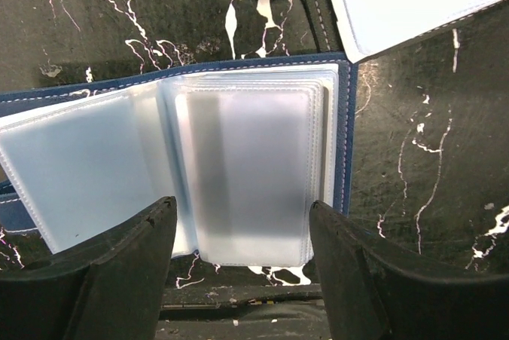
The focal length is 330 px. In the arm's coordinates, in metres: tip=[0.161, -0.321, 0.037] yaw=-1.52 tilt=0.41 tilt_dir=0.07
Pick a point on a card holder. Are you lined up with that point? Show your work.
Card holder: at (213, 135)
Spot straight below the gripper: (241, 203)
Gap right in the image ≈ -0.011 m
Gap up in the image ≈ 0.034 m
Image right, in the arm's axes = (cos(yaw), sin(yaw)) = (cos(-1.52), sin(-1.52)) = (0.051, -0.999)
Image up, in the arm's axes = (-sin(yaw), cos(yaw)) = (0.999, 0.051)
Move = gap right × image right + gap up × image up = -0.011 × (0.051, -0.999) + 0.034 × (0.999, 0.051) = (0.033, 0.013) m
New position = tip + move = (0.161, -0.321) + (0.033, 0.013) = (0.194, -0.308) m
Length of the move = √(0.033² + 0.013²) = 0.035 m
Lined up (within 0.02 m)? 0.035 ≥ 0.02, so no
